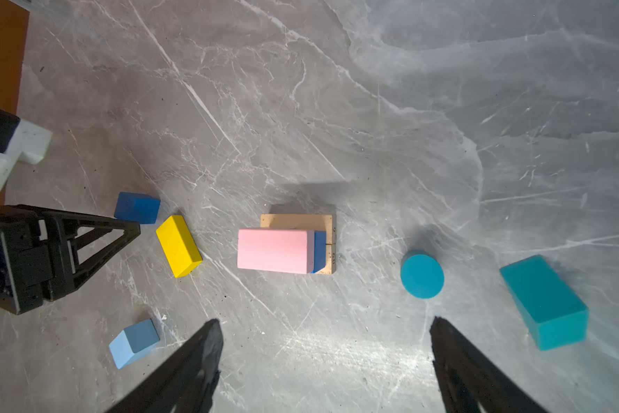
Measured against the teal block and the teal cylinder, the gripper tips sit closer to the teal cylinder.
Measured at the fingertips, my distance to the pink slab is nine centimetres.
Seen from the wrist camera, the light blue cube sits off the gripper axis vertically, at sixteen centimetres down.
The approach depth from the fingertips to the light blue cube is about ten centimetres.
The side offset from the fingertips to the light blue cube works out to twenty-one centimetres to the left.
